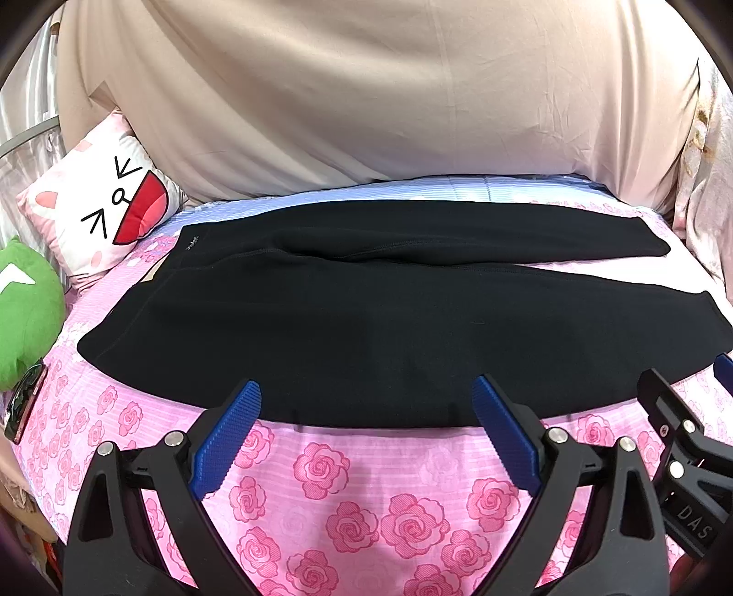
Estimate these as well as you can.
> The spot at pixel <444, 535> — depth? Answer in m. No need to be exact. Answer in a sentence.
Measured from the camera, the spot at pixel <444, 535> is 0.11 m away.
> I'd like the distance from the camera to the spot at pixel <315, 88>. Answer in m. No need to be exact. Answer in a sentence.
The estimated depth of the spot at pixel <315, 88> from the camera is 0.34 m.
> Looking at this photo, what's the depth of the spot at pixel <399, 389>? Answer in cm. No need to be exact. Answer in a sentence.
The z-distance from the camera to the spot at pixel <399, 389> is 19 cm.
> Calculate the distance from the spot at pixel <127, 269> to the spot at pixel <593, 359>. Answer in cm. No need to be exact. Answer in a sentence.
The spot at pixel <127, 269> and the spot at pixel <593, 359> are 73 cm apart.
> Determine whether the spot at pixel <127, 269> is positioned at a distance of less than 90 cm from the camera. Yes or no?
Yes.
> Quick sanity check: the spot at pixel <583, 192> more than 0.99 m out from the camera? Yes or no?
No.
